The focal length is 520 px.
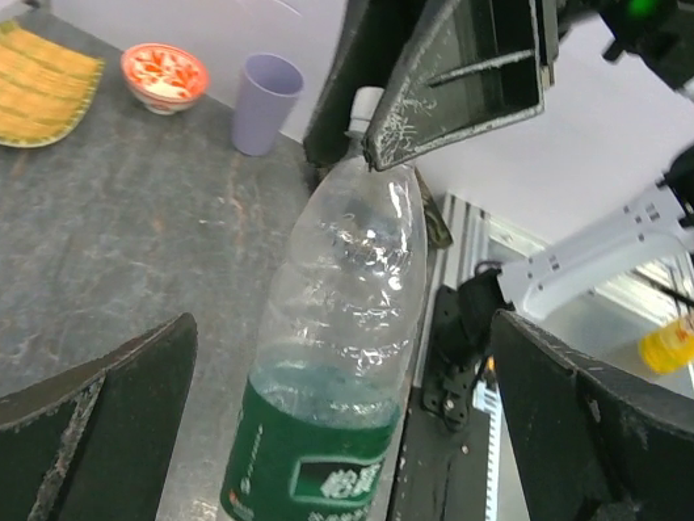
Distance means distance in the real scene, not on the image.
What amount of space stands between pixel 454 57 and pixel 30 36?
2.356 ft

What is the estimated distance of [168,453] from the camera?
0.419ft

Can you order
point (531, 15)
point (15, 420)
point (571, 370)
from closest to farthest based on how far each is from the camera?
point (15, 420) → point (571, 370) → point (531, 15)

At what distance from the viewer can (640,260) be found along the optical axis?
48.0 centimetres

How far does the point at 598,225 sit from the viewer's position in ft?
1.677

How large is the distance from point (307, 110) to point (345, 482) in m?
0.708

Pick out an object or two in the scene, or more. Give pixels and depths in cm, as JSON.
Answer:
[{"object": "red-patterned bowl", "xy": [165, 72], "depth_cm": 74.5}, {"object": "lilac cup", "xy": [264, 100], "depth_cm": 67.1}]

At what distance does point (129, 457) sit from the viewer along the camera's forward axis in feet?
0.341

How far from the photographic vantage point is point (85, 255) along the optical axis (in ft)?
1.868

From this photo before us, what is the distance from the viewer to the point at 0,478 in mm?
66

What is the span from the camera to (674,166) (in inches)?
18.43

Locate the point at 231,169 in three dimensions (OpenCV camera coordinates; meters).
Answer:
(-0.164, -0.129, 0.729)

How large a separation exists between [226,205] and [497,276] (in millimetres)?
362

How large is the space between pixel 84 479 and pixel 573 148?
32.57 inches

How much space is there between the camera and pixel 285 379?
0.659 ft

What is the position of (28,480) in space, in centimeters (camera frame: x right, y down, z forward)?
(-4.5, 3.1, 7.2)

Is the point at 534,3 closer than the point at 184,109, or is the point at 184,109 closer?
the point at 534,3

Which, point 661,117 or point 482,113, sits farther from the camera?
point 661,117
